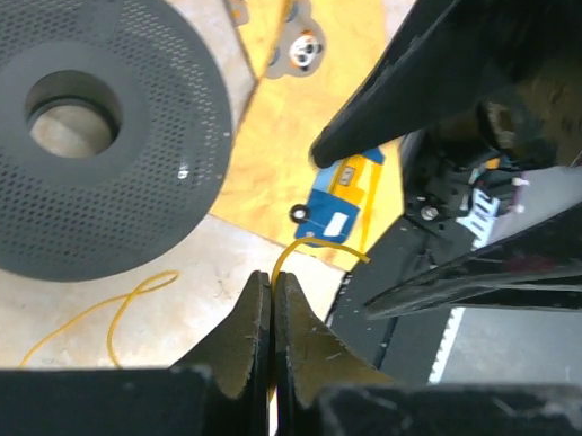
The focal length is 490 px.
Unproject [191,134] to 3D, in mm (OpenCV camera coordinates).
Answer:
(-65, -54, 316)

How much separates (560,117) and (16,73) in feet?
0.909

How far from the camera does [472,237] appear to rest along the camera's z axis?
0.488m

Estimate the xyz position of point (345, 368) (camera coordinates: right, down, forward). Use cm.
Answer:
(0.9, 2.5, 7.9)

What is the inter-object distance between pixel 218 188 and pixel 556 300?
21.6 centimetres

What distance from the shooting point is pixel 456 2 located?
0.439 ft

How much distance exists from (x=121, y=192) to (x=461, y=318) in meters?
0.339

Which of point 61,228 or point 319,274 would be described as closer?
point 61,228

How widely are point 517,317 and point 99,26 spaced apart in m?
0.461

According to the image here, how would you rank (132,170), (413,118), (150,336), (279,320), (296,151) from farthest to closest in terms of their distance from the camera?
(296,151) > (150,336) > (132,170) > (413,118) > (279,320)

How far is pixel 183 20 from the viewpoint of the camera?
0.325 m

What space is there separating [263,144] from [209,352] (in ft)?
1.085

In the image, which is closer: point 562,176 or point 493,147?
point 493,147

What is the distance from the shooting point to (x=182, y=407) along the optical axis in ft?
0.109

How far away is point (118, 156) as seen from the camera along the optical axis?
29.5cm

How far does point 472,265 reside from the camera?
0.132m

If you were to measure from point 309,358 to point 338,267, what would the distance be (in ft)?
1.131

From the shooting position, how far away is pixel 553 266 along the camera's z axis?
118mm

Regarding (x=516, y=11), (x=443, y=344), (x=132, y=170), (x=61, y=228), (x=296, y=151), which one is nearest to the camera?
(x=516, y=11)

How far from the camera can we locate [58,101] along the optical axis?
1.117 ft

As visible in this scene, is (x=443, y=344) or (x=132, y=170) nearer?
(x=132, y=170)

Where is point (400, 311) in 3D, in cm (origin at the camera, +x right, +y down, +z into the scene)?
(3.5, 3.0, 15.8)

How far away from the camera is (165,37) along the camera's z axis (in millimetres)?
318
